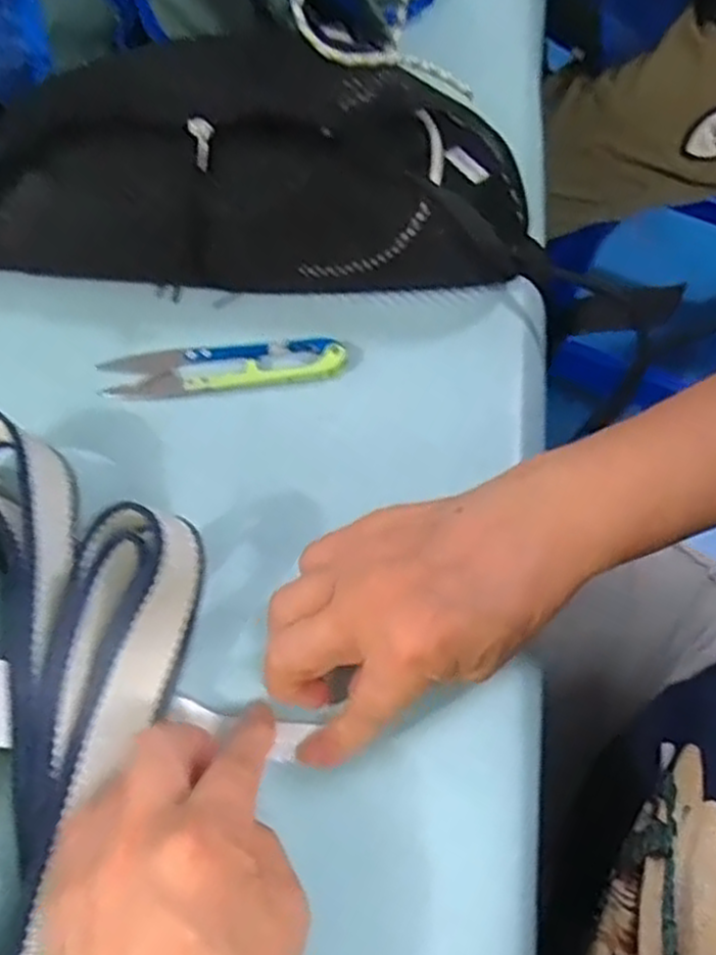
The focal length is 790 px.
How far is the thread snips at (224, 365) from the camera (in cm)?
39.0
